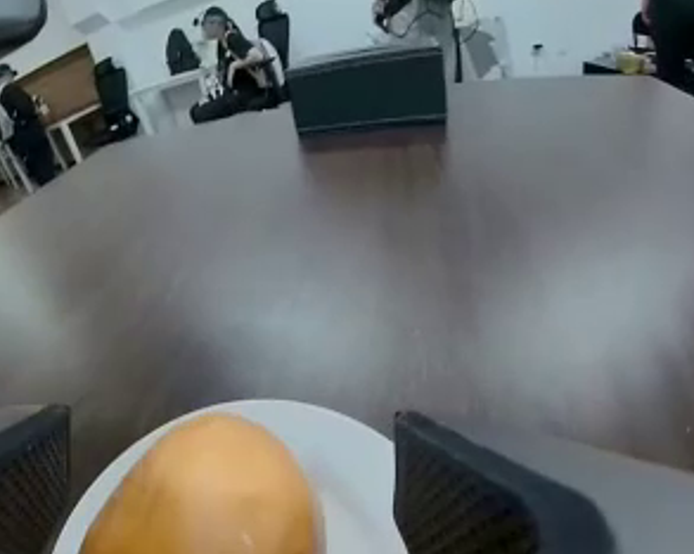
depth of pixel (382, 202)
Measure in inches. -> around 13.1 inches
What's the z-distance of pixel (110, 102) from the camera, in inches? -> around 122.4 inches
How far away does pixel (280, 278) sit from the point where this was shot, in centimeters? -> around 26.6 centimeters
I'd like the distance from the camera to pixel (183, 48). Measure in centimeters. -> around 294.1 centimeters
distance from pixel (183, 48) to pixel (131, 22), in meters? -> around 0.827 meters
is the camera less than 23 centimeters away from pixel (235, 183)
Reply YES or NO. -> NO
